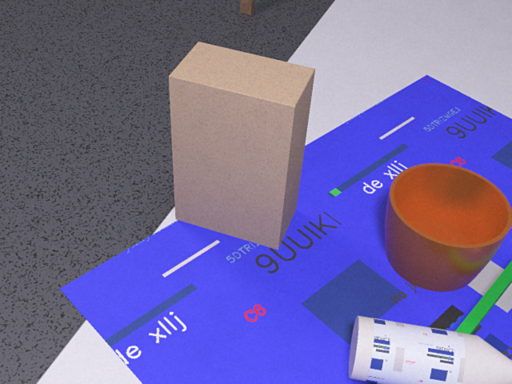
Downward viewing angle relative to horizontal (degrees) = 43
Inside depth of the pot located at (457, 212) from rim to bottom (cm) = 8.1
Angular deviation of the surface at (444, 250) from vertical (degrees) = 2
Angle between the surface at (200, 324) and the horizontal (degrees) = 0
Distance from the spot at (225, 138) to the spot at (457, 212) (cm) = 31.2
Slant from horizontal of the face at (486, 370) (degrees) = 44
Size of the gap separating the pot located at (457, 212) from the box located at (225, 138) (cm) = 10.7
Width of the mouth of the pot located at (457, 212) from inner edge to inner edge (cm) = 12.6
